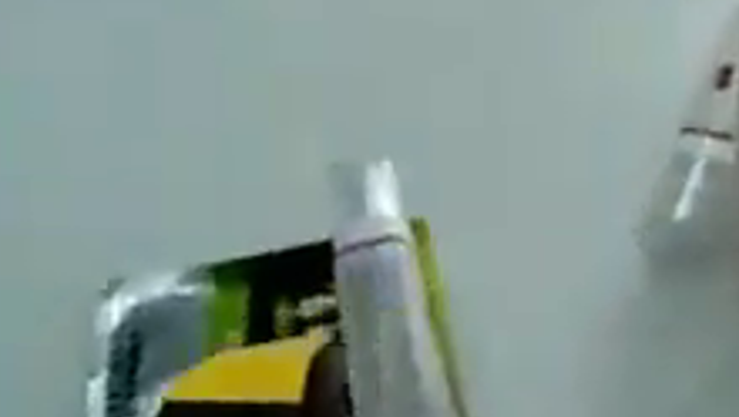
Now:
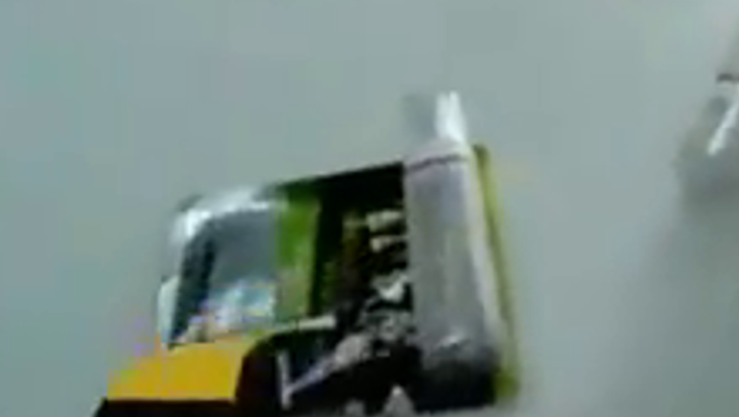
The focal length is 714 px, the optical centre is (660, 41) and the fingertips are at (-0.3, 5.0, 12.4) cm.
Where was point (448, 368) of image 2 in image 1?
out of view
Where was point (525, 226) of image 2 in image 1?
[472, 310]
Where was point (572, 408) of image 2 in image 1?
out of view
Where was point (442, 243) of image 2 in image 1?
[378, 335]
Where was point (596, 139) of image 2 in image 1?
[546, 205]
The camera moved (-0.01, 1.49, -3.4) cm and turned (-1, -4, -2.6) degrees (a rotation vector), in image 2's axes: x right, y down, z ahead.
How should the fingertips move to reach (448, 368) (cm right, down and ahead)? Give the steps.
In image 1: out of view, so can't triangulate
Depth ≈ 20.5 cm
Right of the camera ≈ -6.8 cm
Down from the camera ≈ 10.5 cm
Offset = (right, down, depth) - fingertips = (-6.8, 10.5, 20.5) - (-0.3, 5.0, 12.4) = (-6.5, 5.5, 8.1) cm
Between the fingers? no
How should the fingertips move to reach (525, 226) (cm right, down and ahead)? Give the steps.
In image 1: (472, 310)
Lens distortion: too large to triangulate
Depth ≈ 27.2 cm
Right of the camera ≈ -5.3 cm
Down from the camera ≈ 7.3 cm
Offset = (right, down, depth) - fingertips = (-5.3, 7.3, 27.2) - (-0.3, 5.0, 12.4) = (-5.0, 2.3, 14.8) cm
Between the fingers? no
